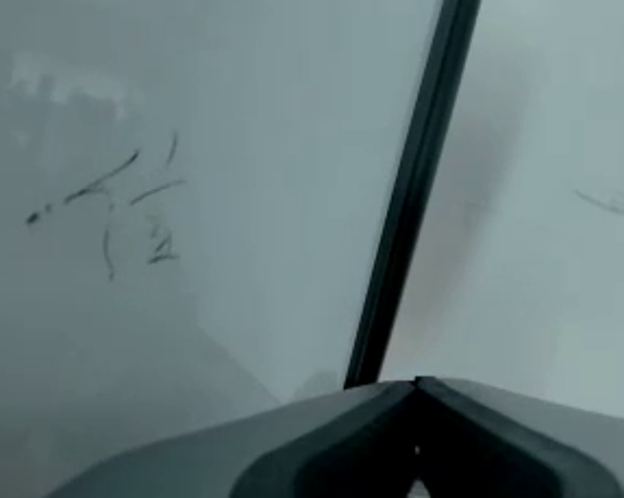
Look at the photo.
Query: Point [618, 283] — depth?
Result: 37.2 cm
Query: how far away is the black frame bar at [418, 181] from the camera in this shot
Result: 19.9 cm
Query: closest to cam between point [414, 46] and point [609, 157]?
Result: Point [414, 46]
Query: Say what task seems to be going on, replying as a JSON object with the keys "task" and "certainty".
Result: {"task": "possibly wiping marker writing off a whiteboard", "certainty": "low"}
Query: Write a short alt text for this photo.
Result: Gripper facing a pale surface with dark marker strokes
Query: Estimate the real-world distance between point [618, 283] and the black frame bar at [418, 181].
Result: 45.6 cm
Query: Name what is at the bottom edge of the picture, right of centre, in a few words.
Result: the gripper's dark fingers
